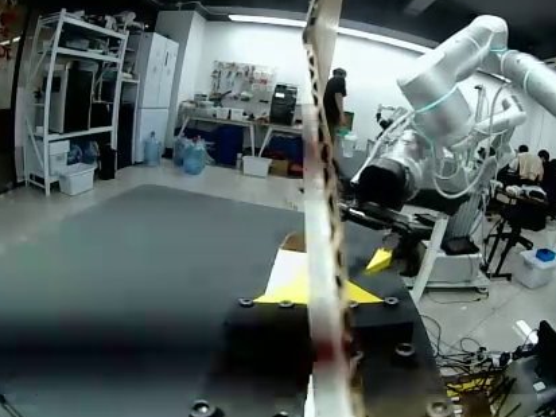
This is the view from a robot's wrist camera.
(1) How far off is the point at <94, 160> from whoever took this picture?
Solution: Close to 2.82 m.
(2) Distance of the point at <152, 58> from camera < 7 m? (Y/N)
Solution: Y
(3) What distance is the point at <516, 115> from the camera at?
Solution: The point at <516, 115> sits about 0.98 m away.
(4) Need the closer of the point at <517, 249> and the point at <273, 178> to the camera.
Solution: Should be the point at <517, 249>.
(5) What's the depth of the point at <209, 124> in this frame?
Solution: About 4.54 m.
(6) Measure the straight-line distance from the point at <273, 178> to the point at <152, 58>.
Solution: I'd say 2.58 m.
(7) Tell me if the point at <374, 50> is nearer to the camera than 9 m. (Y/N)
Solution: Y
